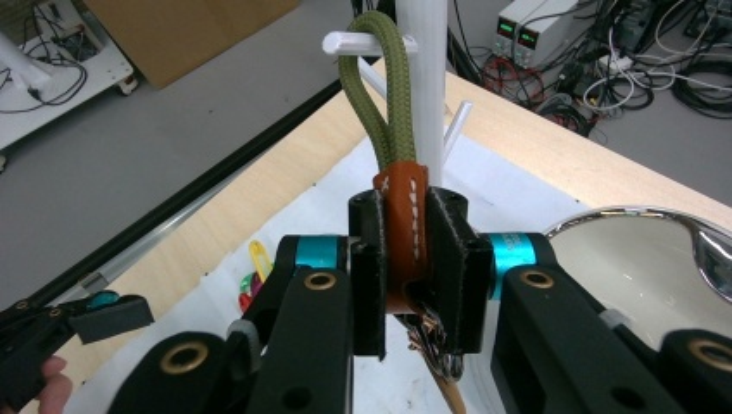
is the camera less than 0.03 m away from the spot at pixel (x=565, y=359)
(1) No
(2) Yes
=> (1) No
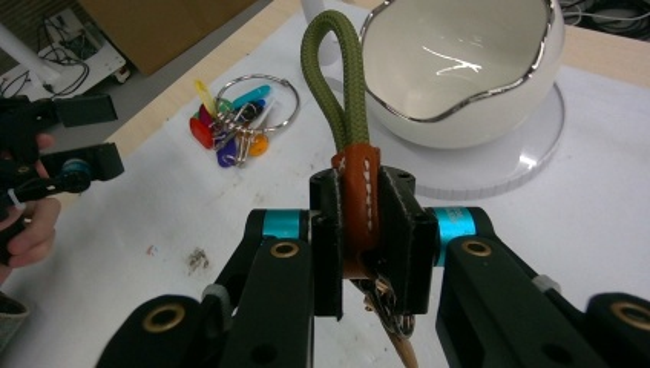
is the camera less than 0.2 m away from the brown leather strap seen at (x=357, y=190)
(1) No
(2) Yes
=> (2) Yes
